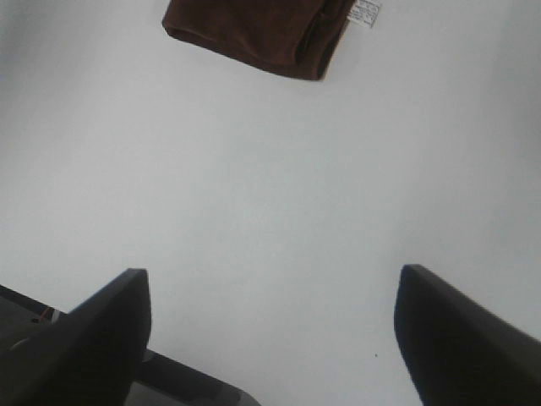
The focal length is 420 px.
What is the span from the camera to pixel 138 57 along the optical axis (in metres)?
0.423

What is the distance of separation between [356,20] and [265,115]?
0.377 feet

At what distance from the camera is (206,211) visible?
0.394 metres

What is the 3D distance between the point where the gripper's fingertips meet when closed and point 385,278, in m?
0.254

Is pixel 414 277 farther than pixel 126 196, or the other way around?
pixel 126 196

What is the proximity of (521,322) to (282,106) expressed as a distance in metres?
0.259

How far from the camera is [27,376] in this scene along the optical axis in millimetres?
68

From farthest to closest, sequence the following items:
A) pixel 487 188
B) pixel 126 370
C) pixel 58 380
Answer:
pixel 487 188, pixel 126 370, pixel 58 380

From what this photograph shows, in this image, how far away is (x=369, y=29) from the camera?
1.217ft

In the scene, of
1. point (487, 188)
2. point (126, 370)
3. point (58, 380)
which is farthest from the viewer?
point (487, 188)

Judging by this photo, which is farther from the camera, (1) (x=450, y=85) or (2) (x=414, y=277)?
(1) (x=450, y=85)

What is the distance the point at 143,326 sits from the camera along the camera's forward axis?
0.114 m

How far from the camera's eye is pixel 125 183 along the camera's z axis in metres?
0.416

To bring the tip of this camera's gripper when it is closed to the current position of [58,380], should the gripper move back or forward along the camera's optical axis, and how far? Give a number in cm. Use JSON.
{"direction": "back", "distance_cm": 4.9}

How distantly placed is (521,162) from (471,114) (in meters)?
0.053

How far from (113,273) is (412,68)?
33.2 cm

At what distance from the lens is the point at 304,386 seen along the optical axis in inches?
14.26

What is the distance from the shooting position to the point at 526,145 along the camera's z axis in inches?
13.18

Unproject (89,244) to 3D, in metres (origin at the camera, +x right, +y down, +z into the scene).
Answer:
(-0.180, 0.055, 0.421)

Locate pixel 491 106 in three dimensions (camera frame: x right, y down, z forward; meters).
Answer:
(0.177, -0.066, 0.343)

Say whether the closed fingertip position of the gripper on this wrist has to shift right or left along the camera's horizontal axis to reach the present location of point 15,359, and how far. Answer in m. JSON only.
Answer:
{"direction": "left", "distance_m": 0.044}

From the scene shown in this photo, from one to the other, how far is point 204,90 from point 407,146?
0.636 ft

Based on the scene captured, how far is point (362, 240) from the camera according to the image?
1.178ft

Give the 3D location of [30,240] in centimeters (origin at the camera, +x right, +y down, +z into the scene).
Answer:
(-24.5, 5.3, 43.7)

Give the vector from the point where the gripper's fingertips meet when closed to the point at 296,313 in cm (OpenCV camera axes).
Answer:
(2.2, 7.7, 24.8)

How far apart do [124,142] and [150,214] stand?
0.077 meters

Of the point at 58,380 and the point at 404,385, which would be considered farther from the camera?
the point at 404,385
